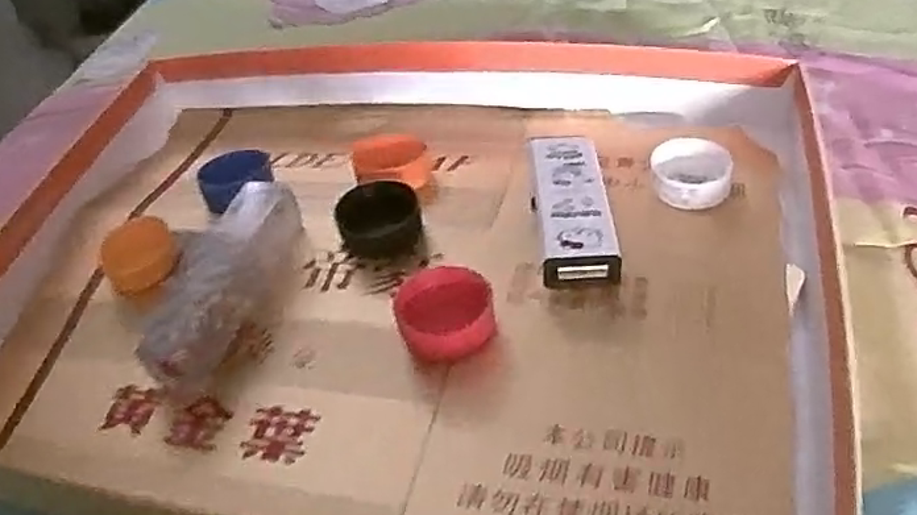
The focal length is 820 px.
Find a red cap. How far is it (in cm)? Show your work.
Pixel: (445, 307)
Edges: (396, 318), (493, 309)
Span in pixels = √((493 - 396)² + (318 - 309)²) = 97 px
Real span ≈ 3.0 cm
Distance = focal length × real span / span in pixels = 820 × 3.0 / 97 = 25.4 cm
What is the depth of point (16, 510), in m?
0.237
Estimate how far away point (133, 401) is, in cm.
25.9
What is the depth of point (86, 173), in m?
0.336
